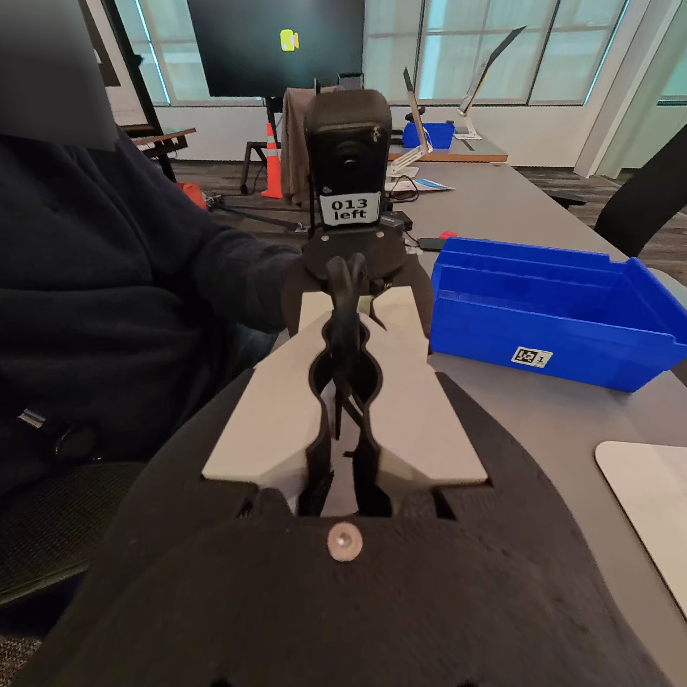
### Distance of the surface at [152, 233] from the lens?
Approx. 34 cm

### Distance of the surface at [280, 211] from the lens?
Approx. 308 cm

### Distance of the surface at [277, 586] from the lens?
Approx. 4 cm

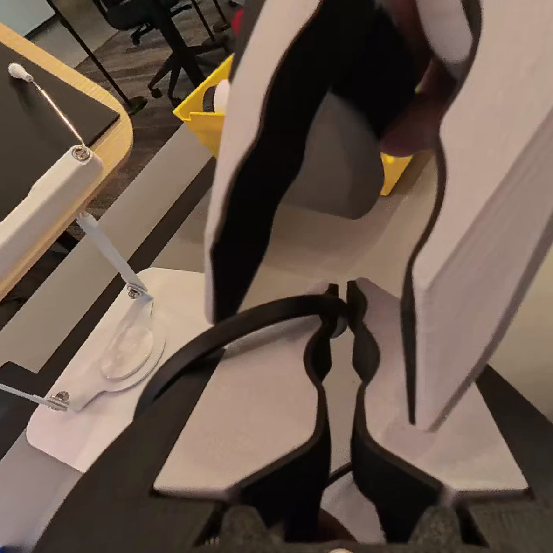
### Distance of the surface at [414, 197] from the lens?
Approx. 39 cm

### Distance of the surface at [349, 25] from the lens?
Approx. 10 cm

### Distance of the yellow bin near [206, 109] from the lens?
Approx. 50 cm

